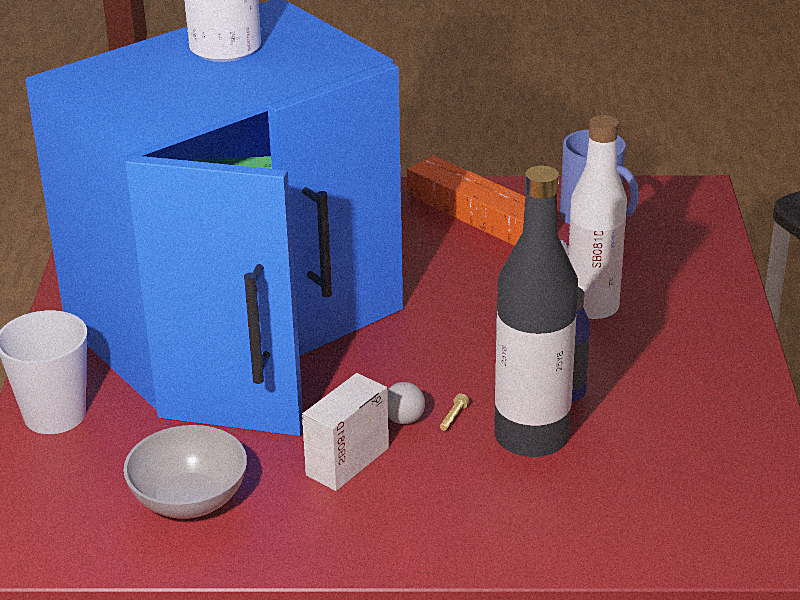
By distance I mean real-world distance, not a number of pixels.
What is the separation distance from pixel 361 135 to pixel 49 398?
41.2cm

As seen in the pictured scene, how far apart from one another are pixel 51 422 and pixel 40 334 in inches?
3.68

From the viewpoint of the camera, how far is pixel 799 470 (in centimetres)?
157.4

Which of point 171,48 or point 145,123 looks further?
point 171,48

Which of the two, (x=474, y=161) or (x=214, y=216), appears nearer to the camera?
(x=214, y=216)

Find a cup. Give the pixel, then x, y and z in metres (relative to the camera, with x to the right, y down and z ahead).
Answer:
[50, 381], at (-0.345, 0.081, 1.591)

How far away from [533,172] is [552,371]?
0.202 m

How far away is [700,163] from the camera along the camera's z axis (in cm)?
362.2

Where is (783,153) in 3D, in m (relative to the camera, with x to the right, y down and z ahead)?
(0.870, -0.332, 3.654)

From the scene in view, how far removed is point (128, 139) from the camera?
4.989 ft

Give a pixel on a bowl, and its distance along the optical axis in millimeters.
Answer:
(185, 470), 1579 millimeters

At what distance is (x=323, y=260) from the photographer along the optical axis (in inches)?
64.93

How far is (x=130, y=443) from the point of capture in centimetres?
162.5

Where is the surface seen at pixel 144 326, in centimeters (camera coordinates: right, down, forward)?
(-25.6, 2.7, 161.2)

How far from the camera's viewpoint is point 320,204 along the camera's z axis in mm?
1612

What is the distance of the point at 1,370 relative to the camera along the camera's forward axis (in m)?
3.017

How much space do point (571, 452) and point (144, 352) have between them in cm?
44.3

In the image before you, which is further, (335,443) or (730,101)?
(730,101)

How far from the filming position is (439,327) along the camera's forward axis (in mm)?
1784
